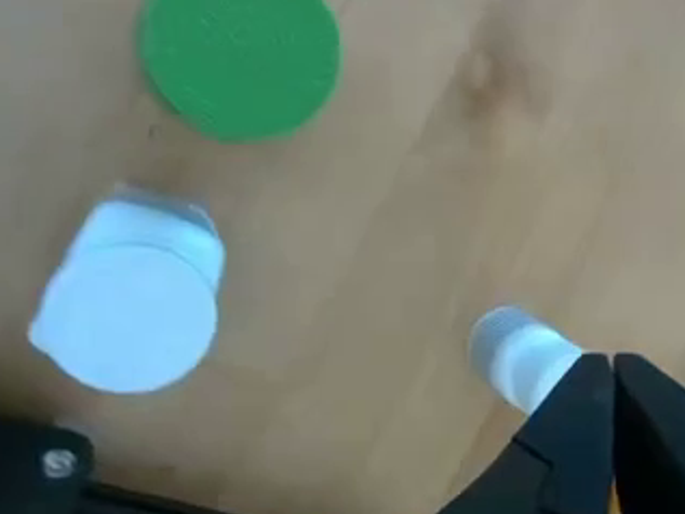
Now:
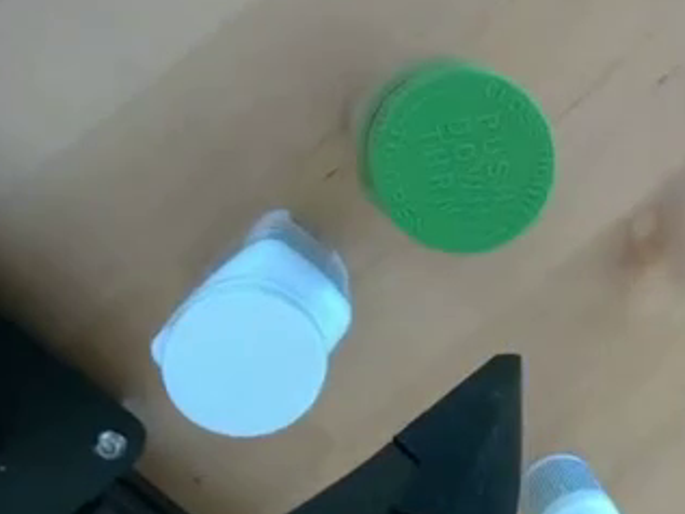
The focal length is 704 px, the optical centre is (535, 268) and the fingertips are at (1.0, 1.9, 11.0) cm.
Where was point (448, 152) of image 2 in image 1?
[223, 38]
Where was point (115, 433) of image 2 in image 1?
[58, 450]
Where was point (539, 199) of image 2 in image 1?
[333, 53]
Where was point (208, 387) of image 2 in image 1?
[105, 353]
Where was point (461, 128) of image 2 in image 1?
[224, 10]
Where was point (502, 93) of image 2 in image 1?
out of view
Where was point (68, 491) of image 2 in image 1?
out of view
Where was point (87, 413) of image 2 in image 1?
[22, 444]
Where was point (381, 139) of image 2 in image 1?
[152, 49]
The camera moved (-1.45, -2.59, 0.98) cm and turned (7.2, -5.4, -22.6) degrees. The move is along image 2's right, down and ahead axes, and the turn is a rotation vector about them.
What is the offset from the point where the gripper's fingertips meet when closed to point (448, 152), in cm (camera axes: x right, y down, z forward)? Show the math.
In image 1: (223, 38)
Lens distortion: small
With the camera's turn undone = (223, 38) rotated by (-7.2, 5.4, 22.6) degrees = (395, 54)
Shift in y = 54 - 152 = -98 px
Pixels from centre = 54 - 268 = -214 px
Depth = (focal length * move down - pixels from centre * move ahead) / shift = (704 * (-2.59) - (-214) * 0.98) / (-98) = (-1823.36 - (-209.72)) / (-98) = -1613.64 / (-98) = 16.5 cm
Right of the camera = (x - centre x) * depth / focal length = (448 - 535) * 16.5 / 704 = -2.0 cm
Down from the camera = (y - centre y) * depth / focal length = (152 - 268) * 16.5 / 704 = -2.7 cm
From the fingertips = (right, down, depth) - fingertips = (-2.0, -2.7, 16.5) - (1.0, 1.9, 11.0) = (-3.0, -4.6, 5.5) cm
Would closing now pinch that exact spot? no
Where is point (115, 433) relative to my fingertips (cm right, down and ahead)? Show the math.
In image 1: (58, 450)
Lens distortion: small
With the camera's turn undone = (58, 450) rotated by (-7.2, 5.4, 22.6) degrees = (91, 350)
Shift in y = 350 - 433 = -83 px
Pixels from centre = 350 - 268 = 82 px
Depth = (focal length * move down - pixels from centre * move ahead) / shift = (704 * (-2.59) - 82 * 0.98) / (-83) = (-1823.36 - 80.36) / (-83) = -1903.72 / (-83) = 22.9 cm
Right of the camera = (x - centre x) * depth / focal length = (115 - 535) * 22.9 / 704 = -13.7 cm
Down from the camera = (y - centre y) * depth / focal length = (433 - 268) * 22.9 / 704 = 5.4 cm
From the fingertips = (right, down, depth) - fingertips = (-13.7, 5.4, 22.9) - (1.0, 1.9, 11.0) = (-14.7, 3.5, 11.9) cm
Would closing now pinch that exact spot? no
